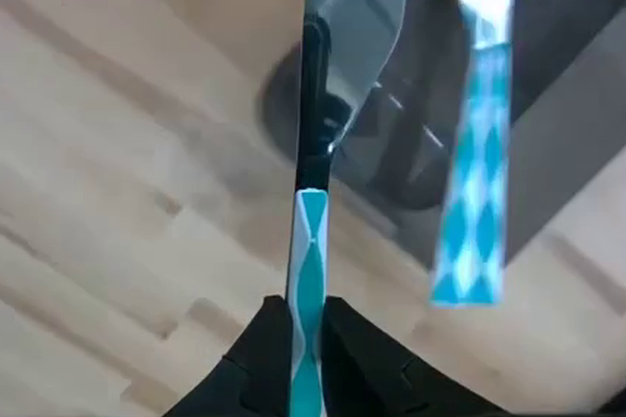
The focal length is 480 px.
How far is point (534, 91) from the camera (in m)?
0.27
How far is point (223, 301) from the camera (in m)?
0.32
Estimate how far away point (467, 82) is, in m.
0.22
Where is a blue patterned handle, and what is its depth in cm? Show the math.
Pixel: (470, 247)
Edges: (466, 305), (486, 46)
Apparent span = sqrt((486 - 466)**2 + (305 - 46)**2) = 260 px
Real span ~ 11.9 cm
Depth = focal length * real span / apparent span = 480 * 11.9 / 260 = 22.0 cm
